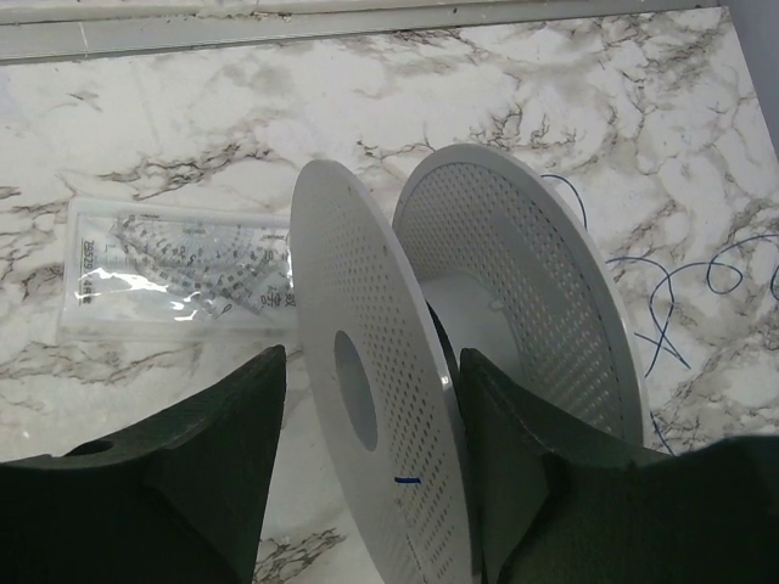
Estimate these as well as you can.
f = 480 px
Quick one: is the white perforated plastic spool near column 480, row 218 leftward of the tool tip?
1) Yes 2) No
Answer: 2
How far does the white perforated plastic spool near column 480, row 218 lie from the point of view of this shot?
1) 9.5 cm 2) 19.1 cm
Answer: 2
